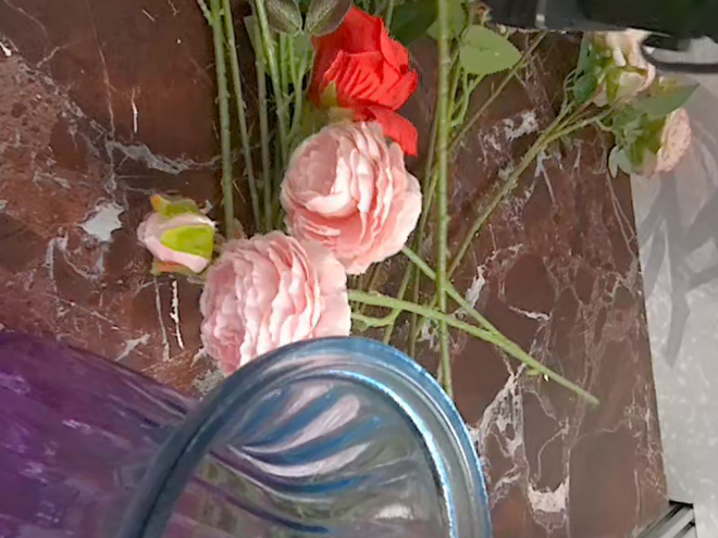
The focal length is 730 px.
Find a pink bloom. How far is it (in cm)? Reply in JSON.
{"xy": [354, 194], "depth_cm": 31.7}
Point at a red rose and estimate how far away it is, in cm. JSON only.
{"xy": [360, 62], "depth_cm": 39.1}
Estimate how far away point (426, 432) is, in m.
0.176
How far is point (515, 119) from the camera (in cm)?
59.8
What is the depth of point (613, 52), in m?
0.643
